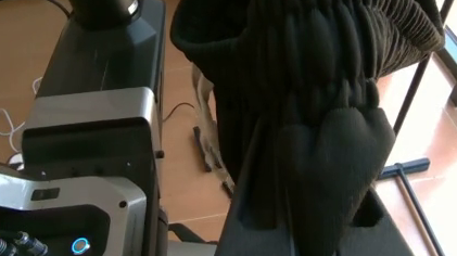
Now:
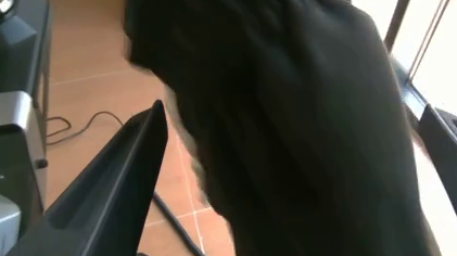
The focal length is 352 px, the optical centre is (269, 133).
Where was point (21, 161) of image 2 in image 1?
[145, 151]
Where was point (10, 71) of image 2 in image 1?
[135, 68]
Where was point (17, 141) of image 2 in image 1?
[144, 133]
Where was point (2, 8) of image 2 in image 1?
[130, 10]
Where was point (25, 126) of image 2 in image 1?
[150, 119]
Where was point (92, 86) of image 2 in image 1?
[176, 78]
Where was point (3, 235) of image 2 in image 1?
[135, 217]
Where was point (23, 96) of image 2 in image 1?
[147, 91]
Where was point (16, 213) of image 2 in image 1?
[143, 197]
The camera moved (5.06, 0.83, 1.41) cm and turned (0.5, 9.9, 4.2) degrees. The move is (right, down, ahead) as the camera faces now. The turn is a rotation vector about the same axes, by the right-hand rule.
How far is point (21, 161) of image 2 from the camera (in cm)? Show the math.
Match in image 1: (145, 151)
Lens distortion: too large to triangulate
Depth ≈ 36.9 cm
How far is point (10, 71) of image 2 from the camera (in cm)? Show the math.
Match in image 1: (135, 68)
Lens distortion: too large to triangulate
Depth ≈ 41.8 cm
